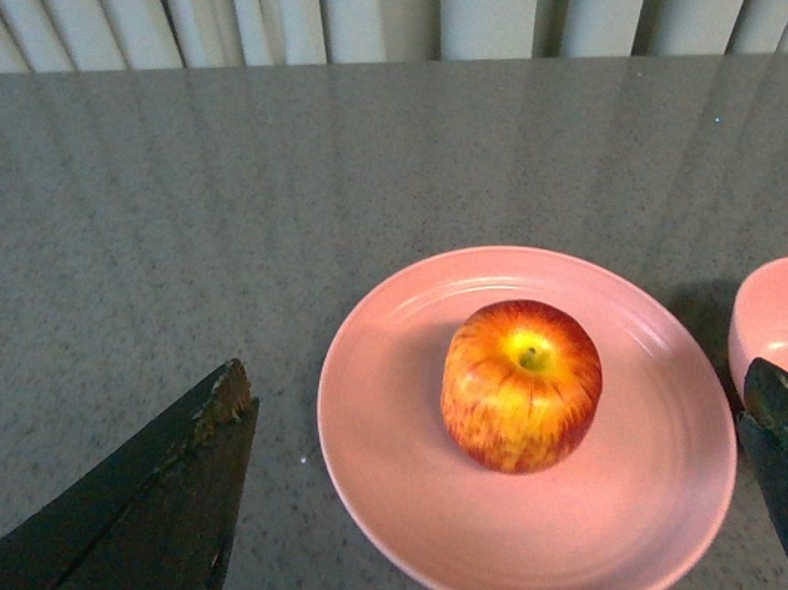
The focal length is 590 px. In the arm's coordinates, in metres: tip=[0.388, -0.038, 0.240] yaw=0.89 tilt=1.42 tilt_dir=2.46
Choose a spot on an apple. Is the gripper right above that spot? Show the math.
Apple: pixel (522, 383)
Where the gripper would land: below the image
Gap right in the image: about 0.031 m
Gap up in the image: about 0.082 m
Image right, in the arm's axes = (cos(yaw), sin(yaw)) = (cos(0.89), sin(0.89)) = (0.629, 0.777)
Image up, in the arm's axes = (-sin(yaw), cos(yaw)) = (-0.777, 0.629)
Move = gap right * image right + gap up * image up = 0.031 * (0.629, 0.777) + 0.082 * (-0.777, 0.629) = (-0.044, 0.076) m
New position = tip + move = (0.388, -0.038) + (-0.044, 0.076) = (0.344, 0.038) m
Distance to move = sqrt((-0.044)^2 + 0.076^2) = 0.088 m
Lined up (within 0.02 m)? 0.088 >= 0.02, so no
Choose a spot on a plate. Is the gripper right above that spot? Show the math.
Plate: pixel (389, 457)
Where the gripper would land: below the image
Gap right in the image: about -0.021 m
Gap up in the image: about 0.087 m
Image right, in the arm's axes = (cos(yaw), sin(yaw)) = (cos(0.89), sin(0.89)) = (0.629, 0.777)
Image up, in the arm's axes = (-sin(yaw), cos(yaw)) = (-0.777, 0.629)
Move = gap right * image right + gap up * image up = -0.021 * (0.629, 0.777) + 0.087 * (-0.777, 0.629) = (-0.081, 0.038) m
New position = tip + move = (0.388, -0.038) + (-0.081, 0.038) = (0.307, 0.000) m
Distance to move = sqrt((-0.081)^2 + 0.038^2) = 0.089 m
Lined up (within 0.02 m)? 0.089 >= 0.02, so no
